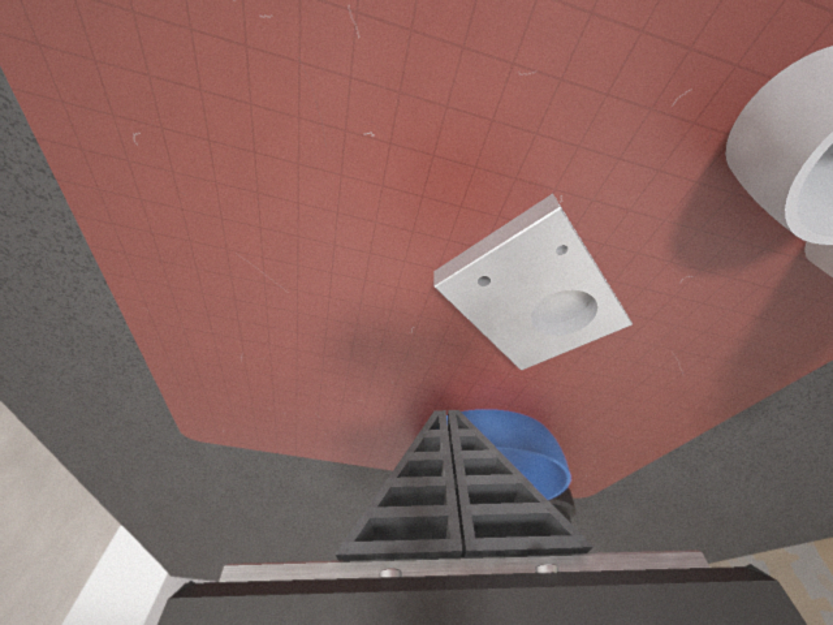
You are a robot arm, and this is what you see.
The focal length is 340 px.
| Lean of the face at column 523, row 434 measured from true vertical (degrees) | 6 deg |
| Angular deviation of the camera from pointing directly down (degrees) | 43 deg |
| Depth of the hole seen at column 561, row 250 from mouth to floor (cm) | 0.4 cm |
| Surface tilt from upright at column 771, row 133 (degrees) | 7 deg |
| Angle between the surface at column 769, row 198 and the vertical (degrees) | 4 deg |
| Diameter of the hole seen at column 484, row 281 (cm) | 0.6 cm |
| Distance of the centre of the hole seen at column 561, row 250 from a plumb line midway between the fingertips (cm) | 5.7 cm |
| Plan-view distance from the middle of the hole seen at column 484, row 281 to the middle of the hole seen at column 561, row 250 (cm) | 3.4 cm |
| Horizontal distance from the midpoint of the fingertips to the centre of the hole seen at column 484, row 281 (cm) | 2.3 cm |
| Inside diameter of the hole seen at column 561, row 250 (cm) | 0.5 cm |
